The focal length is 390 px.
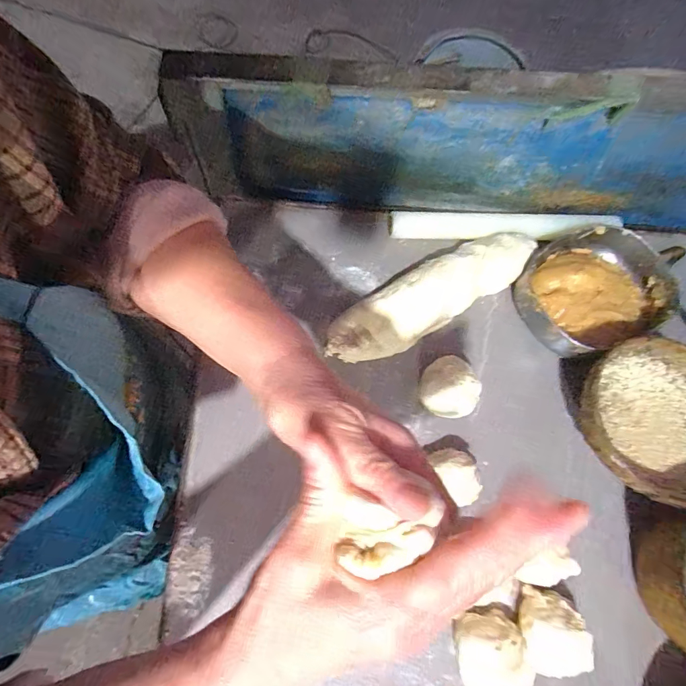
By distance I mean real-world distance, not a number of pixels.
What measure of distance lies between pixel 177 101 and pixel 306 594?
1.283ft

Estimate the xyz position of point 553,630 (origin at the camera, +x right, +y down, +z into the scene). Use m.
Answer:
(0.173, 0.236, 0.322)

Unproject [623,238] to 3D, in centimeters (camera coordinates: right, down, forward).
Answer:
(33.0, -12.3, 46.2)

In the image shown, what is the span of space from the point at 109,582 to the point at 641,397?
23.73 inches

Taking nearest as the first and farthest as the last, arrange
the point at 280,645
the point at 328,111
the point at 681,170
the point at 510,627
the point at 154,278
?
the point at 280,645
the point at 154,278
the point at 510,627
the point at 328,111
the point at 681,170

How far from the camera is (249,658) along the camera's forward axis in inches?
6.61

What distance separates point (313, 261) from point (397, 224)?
0.356ft

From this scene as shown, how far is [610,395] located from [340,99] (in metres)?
0.397

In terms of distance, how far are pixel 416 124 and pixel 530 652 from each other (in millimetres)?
483

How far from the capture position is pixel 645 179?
46.8 cm

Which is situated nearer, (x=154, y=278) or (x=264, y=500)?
(x=154, y=278)

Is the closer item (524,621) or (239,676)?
(239,676)

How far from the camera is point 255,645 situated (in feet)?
0.549

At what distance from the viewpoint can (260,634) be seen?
0.167m

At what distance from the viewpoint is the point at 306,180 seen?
0.477 meters

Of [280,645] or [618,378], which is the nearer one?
[280,645]

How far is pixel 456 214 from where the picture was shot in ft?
1.564

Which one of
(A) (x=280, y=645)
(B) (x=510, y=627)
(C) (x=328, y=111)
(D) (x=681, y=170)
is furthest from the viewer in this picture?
(D) (x=681, y=170)

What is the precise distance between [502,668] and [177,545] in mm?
282

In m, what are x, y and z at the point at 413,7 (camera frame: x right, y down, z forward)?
(0.046, -0.217, 0.253)

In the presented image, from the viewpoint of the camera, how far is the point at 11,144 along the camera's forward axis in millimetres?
151

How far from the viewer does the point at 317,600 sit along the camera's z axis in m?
0.159

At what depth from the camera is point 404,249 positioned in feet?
1.545
